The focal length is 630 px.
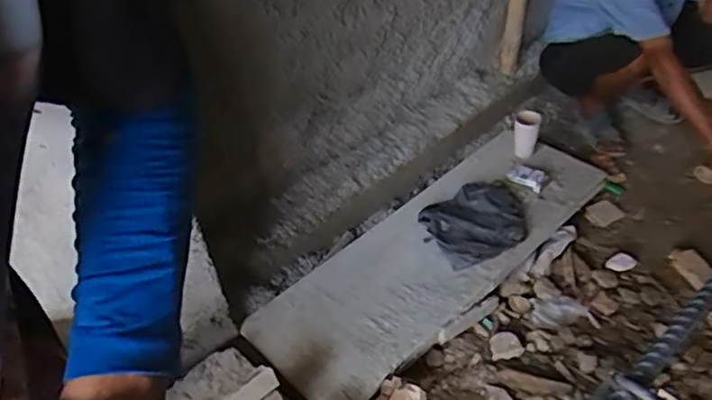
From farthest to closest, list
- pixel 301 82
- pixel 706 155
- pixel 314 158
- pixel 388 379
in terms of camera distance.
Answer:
pixel 706 155 → pixel 314 158 → pixel 301 82 → pixel 388 379

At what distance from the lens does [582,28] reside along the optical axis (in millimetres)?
1766

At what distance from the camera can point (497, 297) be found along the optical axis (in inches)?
59.05

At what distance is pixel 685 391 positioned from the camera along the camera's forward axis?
4.449 ft

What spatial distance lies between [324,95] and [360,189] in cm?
27.1

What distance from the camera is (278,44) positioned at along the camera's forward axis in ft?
4.551

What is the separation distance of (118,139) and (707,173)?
5.887 feet

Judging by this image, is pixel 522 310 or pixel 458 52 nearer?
pixel 522 310

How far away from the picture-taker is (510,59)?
1954 mm

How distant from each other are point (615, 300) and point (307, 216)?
0.785 m

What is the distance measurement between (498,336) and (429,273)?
216 mm

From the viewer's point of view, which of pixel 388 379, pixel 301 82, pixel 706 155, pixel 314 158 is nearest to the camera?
pixel 388 379

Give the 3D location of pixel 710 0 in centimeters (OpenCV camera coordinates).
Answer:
(94.3, -53.1, 166.9)

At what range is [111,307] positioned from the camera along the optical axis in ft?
1.073

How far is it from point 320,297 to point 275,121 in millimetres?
434

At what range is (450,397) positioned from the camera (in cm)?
138.0

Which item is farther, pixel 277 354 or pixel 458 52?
pixel 458 52

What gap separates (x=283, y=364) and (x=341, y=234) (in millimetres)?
425

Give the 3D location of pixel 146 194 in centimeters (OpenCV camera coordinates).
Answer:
(-11.7, -0.3, 35.0)

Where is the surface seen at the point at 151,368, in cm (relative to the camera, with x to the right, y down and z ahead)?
(-10.5, 8.7, 32.4)

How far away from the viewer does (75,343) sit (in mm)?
322

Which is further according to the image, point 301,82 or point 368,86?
point 368,86

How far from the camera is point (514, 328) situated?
4.884 ft
